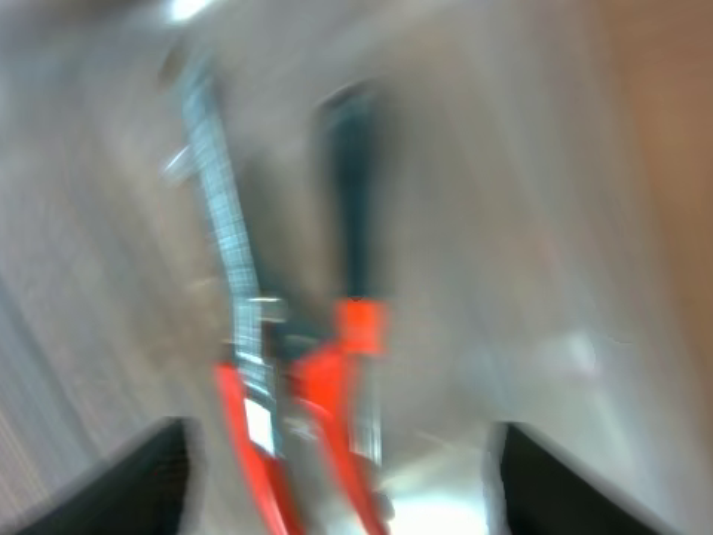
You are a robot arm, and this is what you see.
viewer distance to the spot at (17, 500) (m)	0.20
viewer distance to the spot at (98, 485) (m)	0.06
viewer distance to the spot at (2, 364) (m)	0.19
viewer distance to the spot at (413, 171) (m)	0.21
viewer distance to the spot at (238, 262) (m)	0.20
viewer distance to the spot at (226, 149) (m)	0.19
